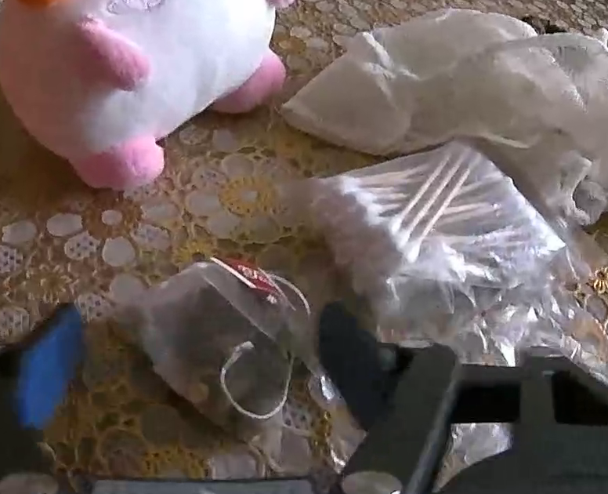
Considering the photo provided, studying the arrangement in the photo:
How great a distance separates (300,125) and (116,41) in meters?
0.10

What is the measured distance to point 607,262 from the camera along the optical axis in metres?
0.22

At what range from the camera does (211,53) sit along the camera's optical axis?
7.13 inches

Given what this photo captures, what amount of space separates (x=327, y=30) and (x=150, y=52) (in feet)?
0.49

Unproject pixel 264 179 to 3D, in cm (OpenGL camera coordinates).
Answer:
(-1.4, 2.4, -21.4)

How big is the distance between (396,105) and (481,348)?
9.8 cm

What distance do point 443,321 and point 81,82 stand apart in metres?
0.13

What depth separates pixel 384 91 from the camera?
0.22m

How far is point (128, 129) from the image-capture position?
0.18m

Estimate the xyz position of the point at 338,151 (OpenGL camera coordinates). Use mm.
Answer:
(14, 37, -231)

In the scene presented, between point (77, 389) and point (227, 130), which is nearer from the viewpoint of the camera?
point (77, 389)

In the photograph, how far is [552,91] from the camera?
0.708 feet

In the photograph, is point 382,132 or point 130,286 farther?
point 382,132

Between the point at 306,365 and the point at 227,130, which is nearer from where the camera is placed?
the point at 306,365

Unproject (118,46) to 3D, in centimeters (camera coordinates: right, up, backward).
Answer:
(-5.1, 5.6, -15.2)

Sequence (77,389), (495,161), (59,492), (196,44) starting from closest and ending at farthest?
(59,492), (77,389), (196,44), (495,161)

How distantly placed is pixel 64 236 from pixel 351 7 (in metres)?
0.21

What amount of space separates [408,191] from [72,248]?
0.362 feet

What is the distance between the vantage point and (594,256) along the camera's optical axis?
0.21 m

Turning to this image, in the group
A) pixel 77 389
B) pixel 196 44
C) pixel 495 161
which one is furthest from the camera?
pixel 495 161

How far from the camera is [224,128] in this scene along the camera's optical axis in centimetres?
22.8

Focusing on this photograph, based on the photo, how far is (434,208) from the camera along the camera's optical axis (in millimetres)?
187

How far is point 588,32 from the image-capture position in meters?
0.35
